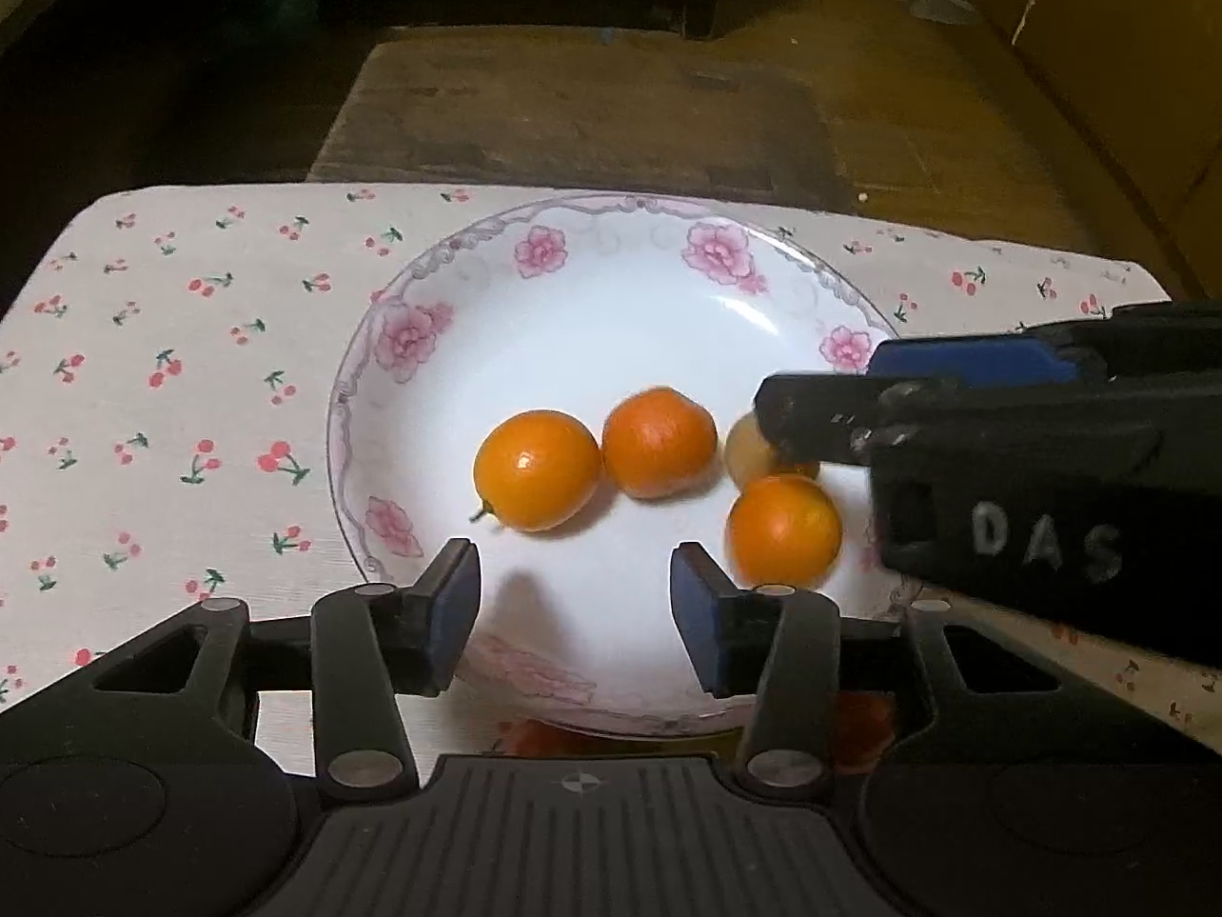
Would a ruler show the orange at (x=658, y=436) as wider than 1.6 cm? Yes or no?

yes

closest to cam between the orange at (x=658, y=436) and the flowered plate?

orange

